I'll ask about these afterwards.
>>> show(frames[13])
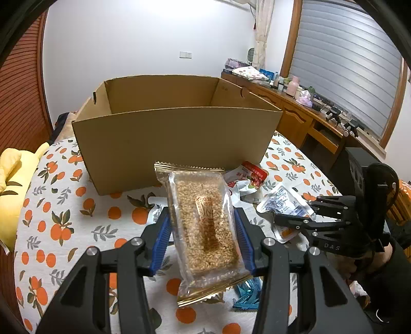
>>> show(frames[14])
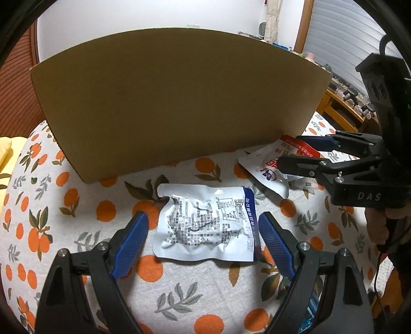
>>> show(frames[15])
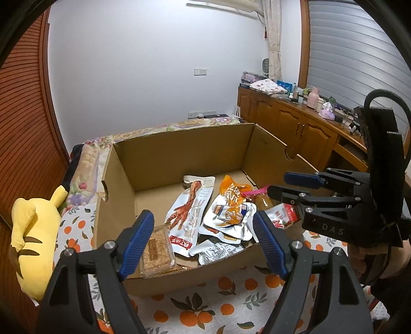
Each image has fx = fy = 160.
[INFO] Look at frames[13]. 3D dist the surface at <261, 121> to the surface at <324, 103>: 1.638 m.
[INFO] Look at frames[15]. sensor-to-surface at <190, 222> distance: 0.256 m.
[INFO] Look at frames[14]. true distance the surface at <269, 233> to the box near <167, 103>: 0.113 m.
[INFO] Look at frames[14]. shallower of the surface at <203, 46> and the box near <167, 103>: The surface at <203, 46>.
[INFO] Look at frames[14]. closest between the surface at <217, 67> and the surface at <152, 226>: The surface at <217, 67>.
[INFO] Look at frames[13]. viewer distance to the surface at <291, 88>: 1.370 m.
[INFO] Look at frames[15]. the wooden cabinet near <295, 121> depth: 1.310 m.
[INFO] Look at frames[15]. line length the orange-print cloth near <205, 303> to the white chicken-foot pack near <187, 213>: 0.156 m.
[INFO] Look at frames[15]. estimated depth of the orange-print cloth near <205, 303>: 0.162 m.
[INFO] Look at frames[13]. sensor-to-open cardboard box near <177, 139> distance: 0.191 m.
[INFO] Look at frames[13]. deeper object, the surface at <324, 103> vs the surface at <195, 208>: The surface at <324, 103>.
